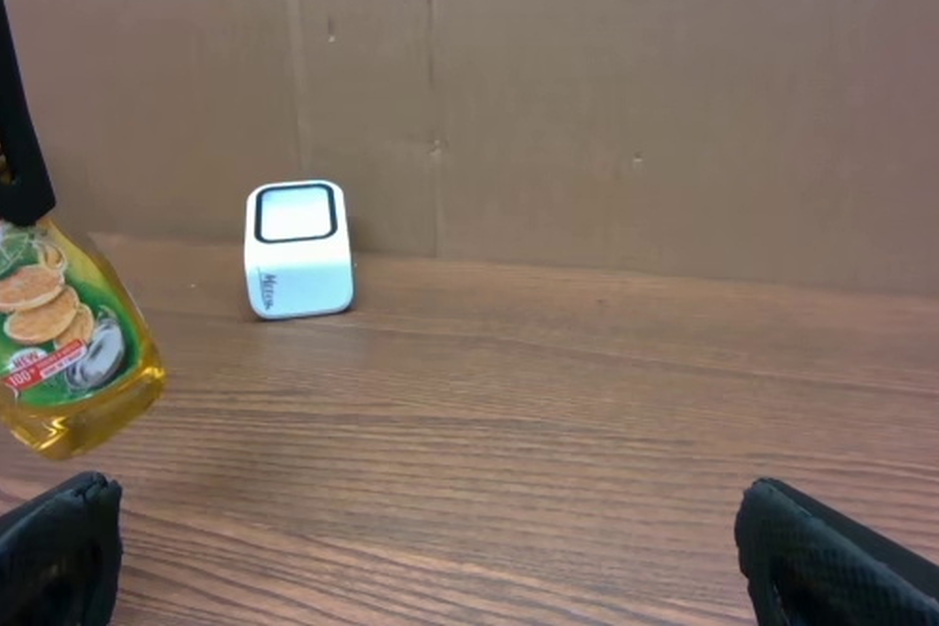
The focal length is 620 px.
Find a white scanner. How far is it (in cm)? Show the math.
Position in the image: (294, 238)
Opposite edges: (245, 253), (347, 245)
Span in the image = sqrt((347 - 245)^2 + (253 - 245)^2) = 102 px
Actual span: about 8.6 cm
Distance from the camera = focal length * actual span / span in the image = 620 * 8.6 / 102 = 52.3 cm
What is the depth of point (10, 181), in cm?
20.6
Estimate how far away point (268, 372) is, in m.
0.463
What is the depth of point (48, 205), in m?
0.216
